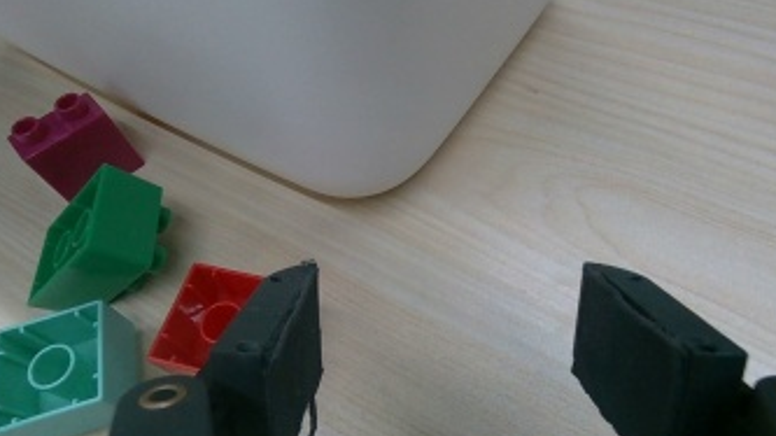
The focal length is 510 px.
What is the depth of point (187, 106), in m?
0.18
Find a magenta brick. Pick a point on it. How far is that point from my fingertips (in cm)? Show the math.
Where the fingertips would meet: at (444, 295), depth ≈ 11.2 cm
Magenta brick: at (66, 143), depth ≈ 17.8 cm
Forward = object depth − fingertip depth = 17.8 − 11.2 = 6.6 cm
Right of the fingertips ≈ -12.9 cm
Down from the fingertips ≈ -5.0 cm
Distance = √(forward² + right² + down²) = √(6.6² + (-12.9)² + (-5.0)²) = 15.3 cm
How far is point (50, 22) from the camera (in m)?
0.19
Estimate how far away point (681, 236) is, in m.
0.17
